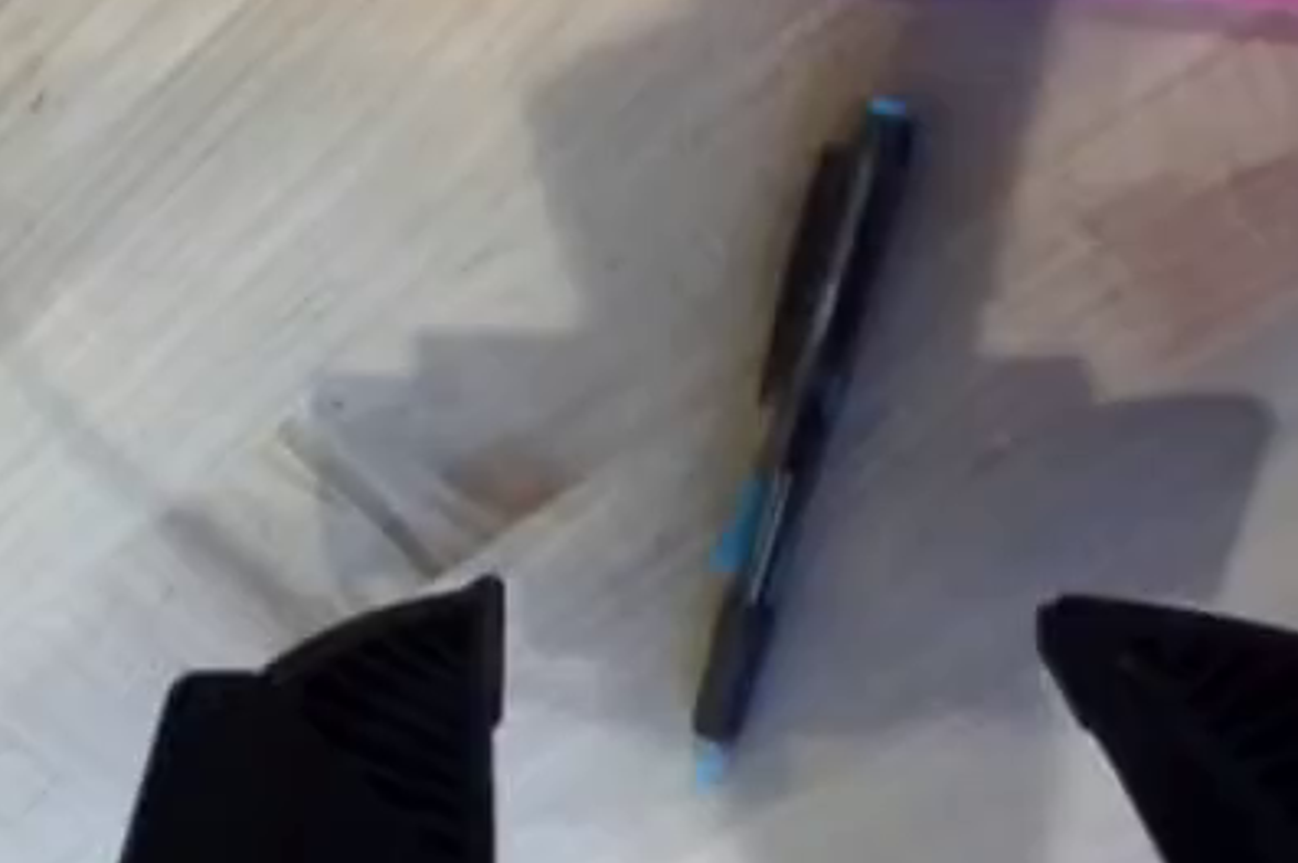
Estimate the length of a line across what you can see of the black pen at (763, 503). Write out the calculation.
Real size ≈ 13.0 cm
Endpoints: (696, 728), (884, 98)
Size in the image = √((884 - 696)² + (728 - 98)²) = 657 px
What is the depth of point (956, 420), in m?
0.236
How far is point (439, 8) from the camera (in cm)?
21.3
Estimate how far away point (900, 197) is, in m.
0.218
